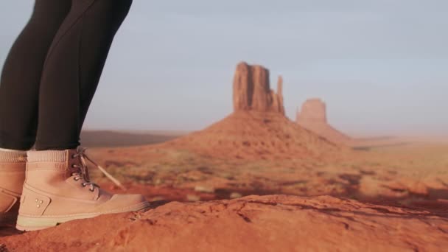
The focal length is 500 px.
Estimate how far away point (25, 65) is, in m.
1.08
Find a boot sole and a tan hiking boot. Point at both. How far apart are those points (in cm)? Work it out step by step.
Boot sole: pixel (57, 221), depth ~ 104.0 cm
Tan hiking boot: pixel (66, 191), depth ~ 104.4 cm
Difference across the image ~ 6.4 cm
Depth difference = 104.4 - 104.0 = 0.4 cm
Total distance = sqrt(difference across the image**2 + depth difference**2) = sqrt(6.4**2 + 0.4**2) = 6.4 cm
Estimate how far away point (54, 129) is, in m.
1.00
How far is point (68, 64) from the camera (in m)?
1.01
